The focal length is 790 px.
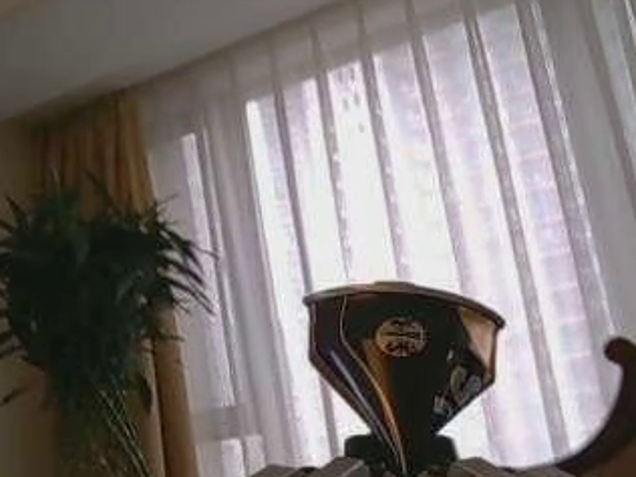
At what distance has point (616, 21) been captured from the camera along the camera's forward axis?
2432 millimetres

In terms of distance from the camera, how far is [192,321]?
308.3cm

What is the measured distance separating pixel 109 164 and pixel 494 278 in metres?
1.596

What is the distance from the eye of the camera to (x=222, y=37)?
2.853m

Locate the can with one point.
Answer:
[403, 343]

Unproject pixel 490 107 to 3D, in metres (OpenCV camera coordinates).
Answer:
(0.569, -0.428, 2.586)

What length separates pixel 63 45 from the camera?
2684 millimetres

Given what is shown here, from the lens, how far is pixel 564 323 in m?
2.385

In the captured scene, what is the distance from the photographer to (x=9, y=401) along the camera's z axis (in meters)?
2.997

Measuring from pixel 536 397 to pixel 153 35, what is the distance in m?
1.744

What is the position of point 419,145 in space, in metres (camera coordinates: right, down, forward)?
(0.350, -0.313, 2.694)

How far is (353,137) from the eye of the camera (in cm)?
282.8

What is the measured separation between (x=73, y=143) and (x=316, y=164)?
42.81 inches

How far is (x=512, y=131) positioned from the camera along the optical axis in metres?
2.544

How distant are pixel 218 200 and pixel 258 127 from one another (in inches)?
12.73

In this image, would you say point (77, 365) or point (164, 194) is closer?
point (77, 365)
